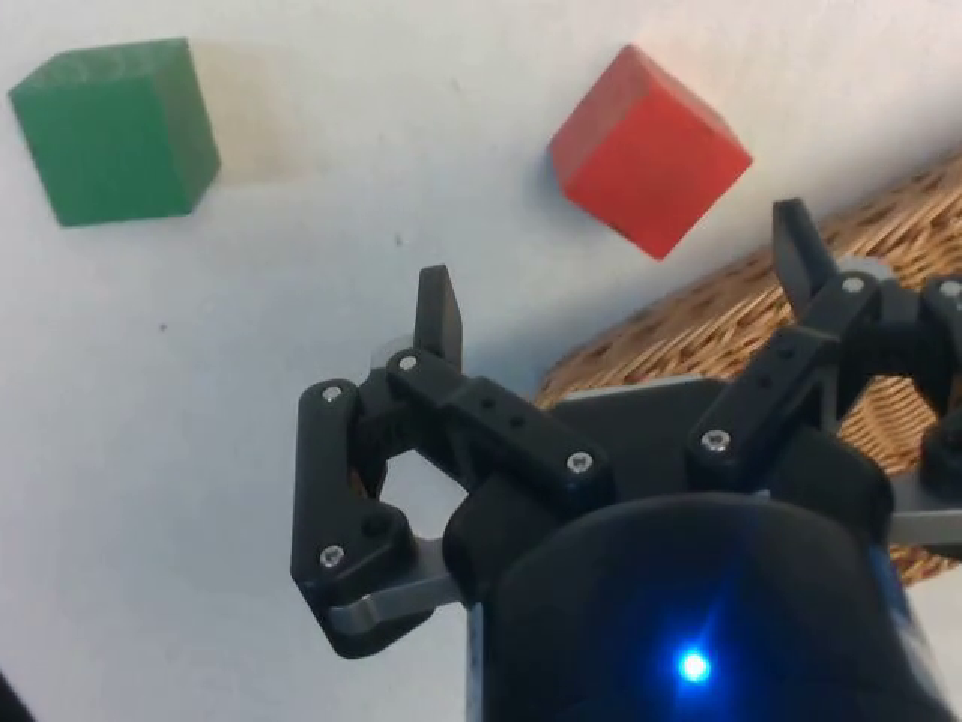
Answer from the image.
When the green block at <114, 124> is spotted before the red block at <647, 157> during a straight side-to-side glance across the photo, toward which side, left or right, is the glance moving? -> right
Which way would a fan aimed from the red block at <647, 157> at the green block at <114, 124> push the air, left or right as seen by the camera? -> left
